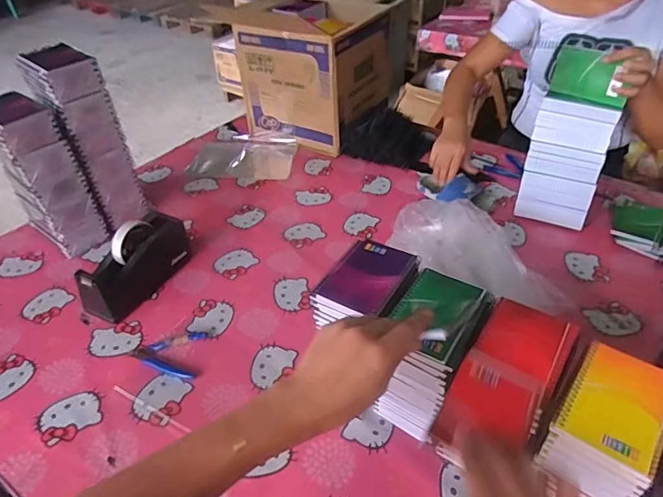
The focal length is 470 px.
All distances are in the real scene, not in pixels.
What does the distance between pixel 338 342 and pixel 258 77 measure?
1033mm

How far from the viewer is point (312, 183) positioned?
3.817ft

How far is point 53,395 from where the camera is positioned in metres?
0.70

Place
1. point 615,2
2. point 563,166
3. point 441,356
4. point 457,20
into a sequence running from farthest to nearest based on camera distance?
point 457,20
point 615,2
point 563,166
point 441,356

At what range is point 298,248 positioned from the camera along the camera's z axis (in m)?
0.97

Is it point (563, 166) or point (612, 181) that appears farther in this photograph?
point (612, 181)

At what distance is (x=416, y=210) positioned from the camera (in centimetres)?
89.5

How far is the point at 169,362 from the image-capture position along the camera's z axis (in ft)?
2.45

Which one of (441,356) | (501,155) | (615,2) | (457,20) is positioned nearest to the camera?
(441,356)

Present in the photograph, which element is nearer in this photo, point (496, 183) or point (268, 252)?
point (268, 252)

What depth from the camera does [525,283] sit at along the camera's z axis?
0.73 metres

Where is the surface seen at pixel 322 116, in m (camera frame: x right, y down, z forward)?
(-0.023, -0.340, 1.217)

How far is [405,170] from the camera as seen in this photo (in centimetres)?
119.5

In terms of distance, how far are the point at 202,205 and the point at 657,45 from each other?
1.06 m

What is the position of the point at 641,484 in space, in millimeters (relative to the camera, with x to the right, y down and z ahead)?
(280, 213, 429)

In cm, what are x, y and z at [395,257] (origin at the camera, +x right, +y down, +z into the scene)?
(8.8, 1.2, 64.7)

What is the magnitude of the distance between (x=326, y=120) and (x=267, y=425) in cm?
95.1

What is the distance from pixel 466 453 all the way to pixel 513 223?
0.71 metres

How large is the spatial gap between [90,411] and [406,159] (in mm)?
884

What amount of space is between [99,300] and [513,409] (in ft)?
2.18

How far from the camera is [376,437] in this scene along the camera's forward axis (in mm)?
642

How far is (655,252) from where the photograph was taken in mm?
901

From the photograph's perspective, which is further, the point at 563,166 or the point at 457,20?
the point at 457,20
